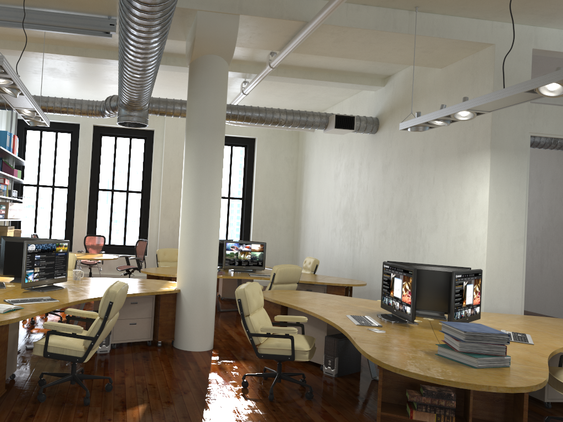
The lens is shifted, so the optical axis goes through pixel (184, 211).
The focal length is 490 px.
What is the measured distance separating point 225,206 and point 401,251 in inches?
522

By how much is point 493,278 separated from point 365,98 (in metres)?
4.63

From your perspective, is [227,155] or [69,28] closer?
[69,28]

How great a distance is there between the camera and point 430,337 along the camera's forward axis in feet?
13.5

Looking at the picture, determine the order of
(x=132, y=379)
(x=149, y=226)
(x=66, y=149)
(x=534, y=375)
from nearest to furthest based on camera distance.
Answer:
(x=534, y=375), (x=132, y=379), (x=149, y=226), (x=66, y=149)

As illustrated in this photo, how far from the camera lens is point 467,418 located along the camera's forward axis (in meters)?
3.20

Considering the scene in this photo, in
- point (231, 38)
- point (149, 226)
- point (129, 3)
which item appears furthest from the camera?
point (149, 226)

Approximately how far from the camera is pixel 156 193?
1265 cm

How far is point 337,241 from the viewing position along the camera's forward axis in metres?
10.5

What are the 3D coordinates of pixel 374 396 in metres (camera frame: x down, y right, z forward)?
(1.81, 1.86, 4.76)

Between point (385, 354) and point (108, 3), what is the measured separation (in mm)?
4790

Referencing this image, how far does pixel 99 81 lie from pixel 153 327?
5968 millimetres

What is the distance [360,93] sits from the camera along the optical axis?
9.88 meters

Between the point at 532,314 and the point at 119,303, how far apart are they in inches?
417

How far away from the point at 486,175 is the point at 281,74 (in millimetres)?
3797

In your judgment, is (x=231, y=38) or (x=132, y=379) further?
(x=231, y=38)

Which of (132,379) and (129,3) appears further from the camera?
(132,379)

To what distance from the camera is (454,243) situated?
6.88 metres

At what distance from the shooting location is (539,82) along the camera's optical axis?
13.3 ft

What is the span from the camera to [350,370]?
5.46 m

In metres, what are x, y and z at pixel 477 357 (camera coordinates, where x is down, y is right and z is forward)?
(0.98, 1.95, 3.24)

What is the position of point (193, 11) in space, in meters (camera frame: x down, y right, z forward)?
(-2.41, 0.12, 5.89)

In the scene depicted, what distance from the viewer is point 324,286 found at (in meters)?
8.25
